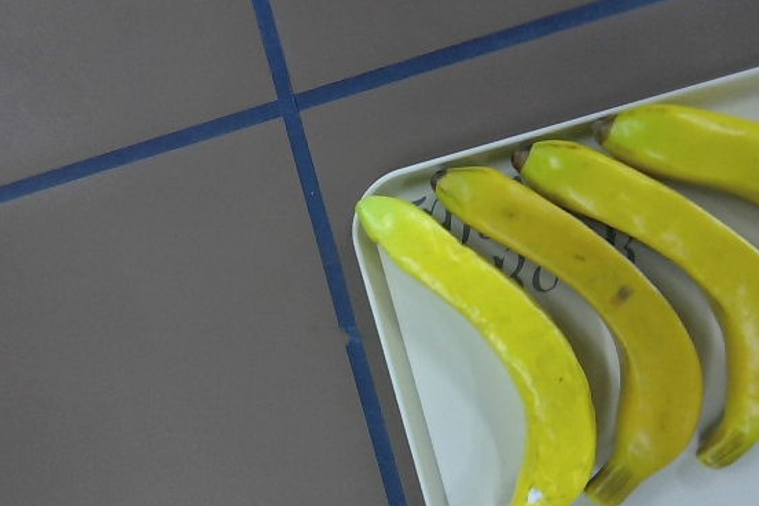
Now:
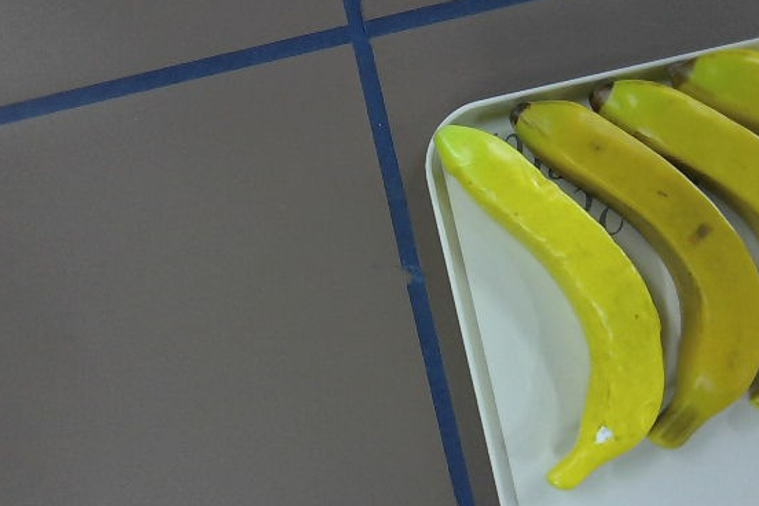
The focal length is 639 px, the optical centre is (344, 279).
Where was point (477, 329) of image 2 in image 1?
[414, 388]
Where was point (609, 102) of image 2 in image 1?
[527, 165]
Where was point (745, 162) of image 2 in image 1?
[668, 221]
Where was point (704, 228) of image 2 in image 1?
[625, 291]
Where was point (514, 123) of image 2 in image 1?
[434, 190]
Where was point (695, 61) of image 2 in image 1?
[614, 118]
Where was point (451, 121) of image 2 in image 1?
[375, 190]
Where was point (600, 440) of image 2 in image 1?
[531, 501]
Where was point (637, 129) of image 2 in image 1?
[556, 191]
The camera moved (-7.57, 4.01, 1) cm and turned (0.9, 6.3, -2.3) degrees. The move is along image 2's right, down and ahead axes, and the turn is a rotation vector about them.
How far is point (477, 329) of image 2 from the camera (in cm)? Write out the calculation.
Same point in image 1: (414, 388)
Lens distortion: small
Corrected for the turn = (414, 388) rotated by (-0.9, -6.3, 2.3) degrees = (339, 399)
Parallax in x = 339 − 477 = -138 px
Pixels from centre = 339 − 344 = -5 px
Depth = (focal length × move right − pixels from centre × move ahead) ÷ parallax = (639 × (-7.57) − (-5) × 1) ÷ (-138) = (-4837.23 − (-5)) ÷ (-138) = -4832.23 ÷ (-138) = 35.0 cm
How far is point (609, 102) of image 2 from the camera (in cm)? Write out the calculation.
Same point in image 1: (527, 165)
Lens distortion: small
Corrected for the turn = (527, 165) rotated by (-0.9, -6.3, 2.3) degrees = (457, 184)
Parallax in x = 457 − 609 = -152 px
Pixels from centre = 457 − 344 = 113 px
Depth = (focal length × move right − pixels from centre × move ahead) ÷ parallax = (639 × (-7.57) − 113 × 1) ÷ (-152) = (-4837.23 − 113) ÷ (-152) = -4950.23 ÷ (-152) = 32.6 cm
